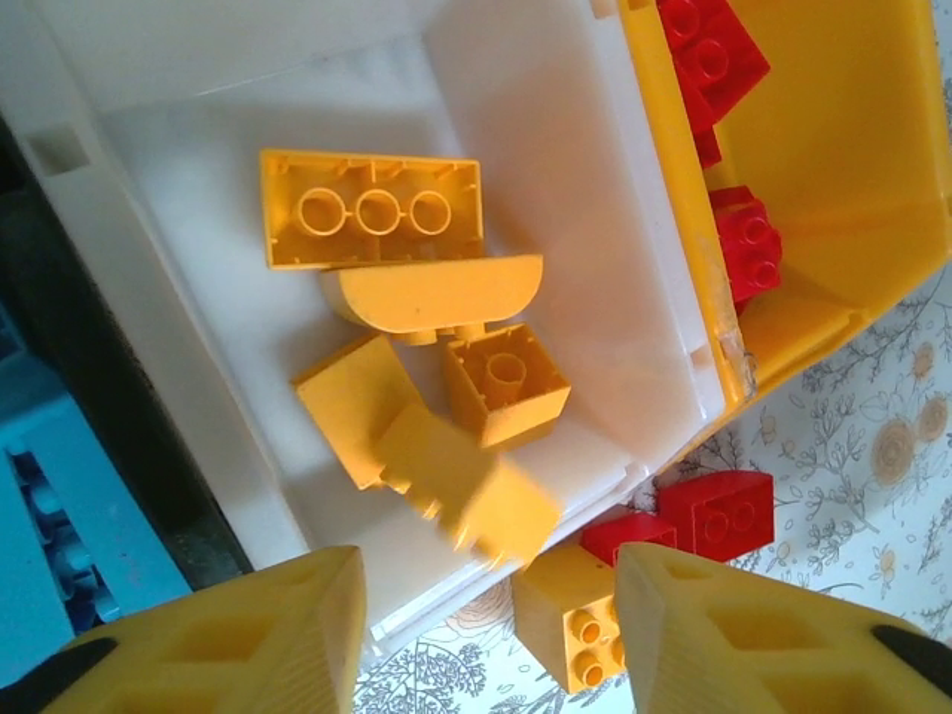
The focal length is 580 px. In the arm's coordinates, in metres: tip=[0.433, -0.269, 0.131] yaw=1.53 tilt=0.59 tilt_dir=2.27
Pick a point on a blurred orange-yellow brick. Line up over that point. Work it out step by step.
Blurred orange-yellow brick: at (461, 500)
Where the gripper would land: (357, 454)
Gap right in the image ≈ 0.017 m
Gap up in the image ≈ -0.006 m
Image right, in the arm's axes = (cos(yaw), sin(yaw)) = (cos(1.53), sin(1.53)) = (0.041, 0.999)
Image up, in the arm's axes = (-sin(yaw), cos(yaw)) = (-0.999, 0.041)
Move = gap right * image right + gap up * image up = 0.017 * (0.041, 0.999) + (-0.006) * (-0.999, 0.041) = (0.007, 0.017) m
Goal = tip + move = (0.433, -0.269) + (0.007, 0.017) = (0.440, -0.252) m
Distance to move = sqrt(0.007^2 + 0.017^2) = 0.018 m
Lined up before the move (within 0.02 m)? 0.018 < 0.02, so yes
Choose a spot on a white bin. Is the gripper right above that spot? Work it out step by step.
White bin: at (552, 179)
Where the gripper would land: (357, 454)
Gap right in the image ≈ 0.051 m
Gap up in the image ≈ 0.079 m
Image right, in the arm's axes = (cos(yaw), sin(yaw)) = (cos(1.53), sin(1.53)) = (0.041, 0.999)
Image up, in the arm's axes = (-sin(yaw), cos(yaw)) = (-0.999, 0.041)
Move = gap right * image right + gap up * image up = 0.051 * (0.041, 0.999) + 0.079 * (-0.999, 0.041) = (-0.077, 0.054) m
Goal = tip + move = (0.433, -0.269) + (-0.077, 0.054) = (0.356, -0.215) m
Distance to move = sqrt((-0.077)^2 + 0.054^2) = 0.094 m
Lined up (within 0.02 m)? 0.094 >= 0.02, so no
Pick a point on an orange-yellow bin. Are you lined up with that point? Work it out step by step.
Orange-yellow bin: at (850, 164)
Where the gripper would land: (357, 454)
Gap right in the image ≈ 0.181 m
Gap up in the image ≈ 0.095 m
Image right, in the arm's axes = (cos(yaw), sin(yaw)) = (cos(1.53), sin(1.53)) = (0.041, 0.999)
Image up, in the arm's axes = (-sin(yaw), cos(yaw)) = (-0.999, 0.041)
Move = gap right * image right + gap up * image up = 0.181 * (0.041, 0.999) + 0.095 * (-0.999, 0.041) = (-0.087, 0.185) m
Goal = tip + move = (0.433, -0.269) + (-0.087, 0.185) = (0.346, -0.084) m
Distance to move = sqrt((-0.087)^2 + 0.185^2) = 0.204 m
Lined up (within 0.02 m)? 0.204 >= 0.02, so no
